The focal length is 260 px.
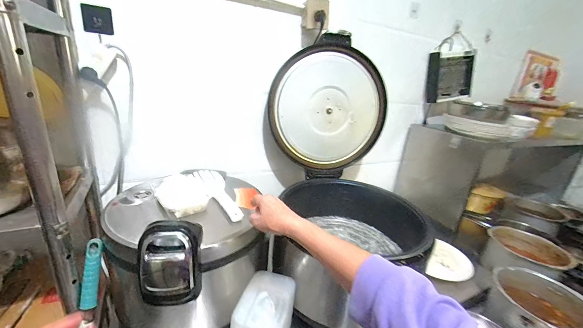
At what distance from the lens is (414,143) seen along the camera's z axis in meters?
1.366

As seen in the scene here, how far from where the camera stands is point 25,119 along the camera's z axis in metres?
0.397

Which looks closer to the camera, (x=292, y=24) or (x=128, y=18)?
(x=128, y=18)

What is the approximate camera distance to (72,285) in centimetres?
49.9

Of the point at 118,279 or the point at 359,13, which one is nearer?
the point at 118,279

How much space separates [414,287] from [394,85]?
1287 millimetres

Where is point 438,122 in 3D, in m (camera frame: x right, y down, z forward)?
(0.698, -0.198, 1.223)

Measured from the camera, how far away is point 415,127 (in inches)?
50.88

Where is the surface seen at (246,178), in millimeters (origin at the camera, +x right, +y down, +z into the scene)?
(-180, 59, 1025)

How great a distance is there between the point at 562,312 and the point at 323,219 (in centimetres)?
71.7

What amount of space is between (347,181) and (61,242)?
801 mm

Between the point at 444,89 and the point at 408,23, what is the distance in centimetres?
37.5

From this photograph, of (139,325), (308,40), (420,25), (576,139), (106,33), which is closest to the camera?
(139,325)

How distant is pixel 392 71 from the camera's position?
1382 mm

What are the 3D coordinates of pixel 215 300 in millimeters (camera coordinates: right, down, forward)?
(-189, 342, 644)

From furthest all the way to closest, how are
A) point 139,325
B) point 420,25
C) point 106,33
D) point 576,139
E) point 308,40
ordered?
point 576,139, point 420,25, point 308,40, point 106,33, point 139,325

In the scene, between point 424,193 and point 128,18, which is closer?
point 128,18

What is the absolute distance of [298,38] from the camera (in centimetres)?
87.6

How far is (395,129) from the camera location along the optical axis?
1.344 m

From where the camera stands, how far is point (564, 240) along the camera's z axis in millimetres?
1058

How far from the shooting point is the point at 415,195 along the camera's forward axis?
135.2 centimetres

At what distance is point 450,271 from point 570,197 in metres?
1.261

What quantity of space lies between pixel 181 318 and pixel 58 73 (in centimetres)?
65.2
